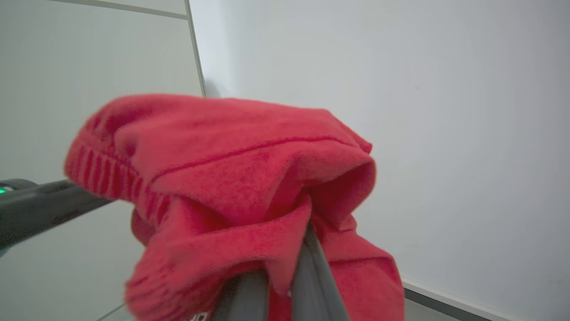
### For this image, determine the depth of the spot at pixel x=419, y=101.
19.4 inches

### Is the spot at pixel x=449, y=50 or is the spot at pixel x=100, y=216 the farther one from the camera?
the spot at pixel x=100, y=216

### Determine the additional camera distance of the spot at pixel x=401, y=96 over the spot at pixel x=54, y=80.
5.1 inches

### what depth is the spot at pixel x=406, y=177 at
22.5 inches

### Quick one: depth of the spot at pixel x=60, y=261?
19.5 inches

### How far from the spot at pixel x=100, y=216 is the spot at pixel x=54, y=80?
13.0 inches

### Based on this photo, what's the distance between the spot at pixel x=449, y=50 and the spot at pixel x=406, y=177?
11.6 inches

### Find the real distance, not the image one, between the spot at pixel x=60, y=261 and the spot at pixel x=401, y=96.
35.4 inches

